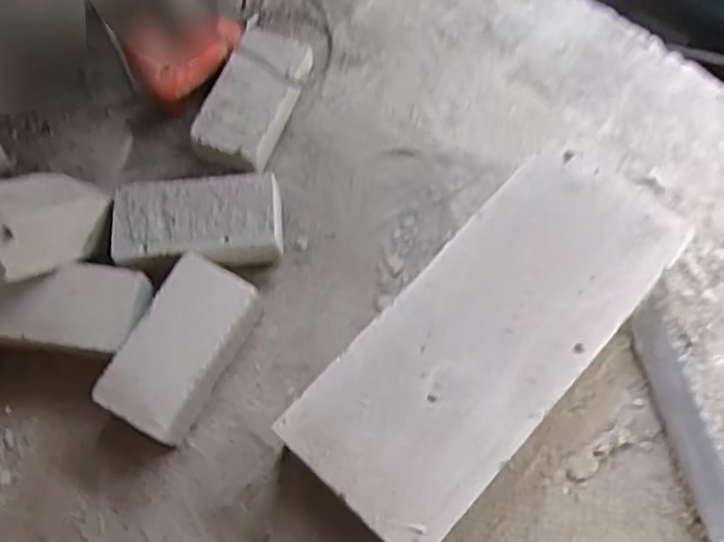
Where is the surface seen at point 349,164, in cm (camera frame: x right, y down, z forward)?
(-1.6, -14.3, 89.2)

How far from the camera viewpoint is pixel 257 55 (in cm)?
89.5

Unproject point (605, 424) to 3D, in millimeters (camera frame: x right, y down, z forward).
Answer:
(284, 179, 775)

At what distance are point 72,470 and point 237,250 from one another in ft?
1.06

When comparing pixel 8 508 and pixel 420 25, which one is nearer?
pixel 8 508

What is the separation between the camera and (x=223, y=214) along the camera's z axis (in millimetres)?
806

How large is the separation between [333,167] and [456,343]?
0.32 meters

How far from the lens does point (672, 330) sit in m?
0.81

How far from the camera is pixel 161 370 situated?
2.422 feet

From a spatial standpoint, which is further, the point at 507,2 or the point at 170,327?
the point at 507,2

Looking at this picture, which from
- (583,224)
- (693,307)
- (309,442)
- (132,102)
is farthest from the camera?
(132,102)

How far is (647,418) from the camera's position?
0.77 m

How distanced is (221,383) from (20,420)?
24.7cm

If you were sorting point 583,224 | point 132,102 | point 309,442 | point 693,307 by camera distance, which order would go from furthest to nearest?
1. point 132,102
2. point 693,307
3. point 583,224
4. point 309,442

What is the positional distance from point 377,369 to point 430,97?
1.415ft

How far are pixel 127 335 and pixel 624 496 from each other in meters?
0.59

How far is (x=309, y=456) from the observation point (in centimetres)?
66.8

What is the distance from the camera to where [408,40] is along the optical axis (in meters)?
0.96

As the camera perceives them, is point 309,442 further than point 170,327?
No

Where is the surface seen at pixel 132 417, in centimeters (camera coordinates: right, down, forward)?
(-25.0, 16.0, 72.4)

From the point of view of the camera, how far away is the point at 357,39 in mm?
974

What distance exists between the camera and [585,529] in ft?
2.40

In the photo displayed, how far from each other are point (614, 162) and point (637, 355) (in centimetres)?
26.7
